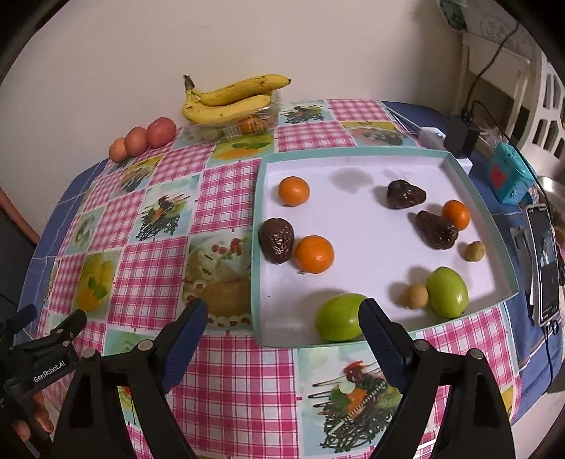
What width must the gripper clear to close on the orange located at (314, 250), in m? 0.036 m
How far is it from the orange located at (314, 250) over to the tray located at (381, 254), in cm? 7.6 cm
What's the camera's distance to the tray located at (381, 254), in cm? 20.6 cm
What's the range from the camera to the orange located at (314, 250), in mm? 188 mm
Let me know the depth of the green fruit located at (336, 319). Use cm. 15.5 cm
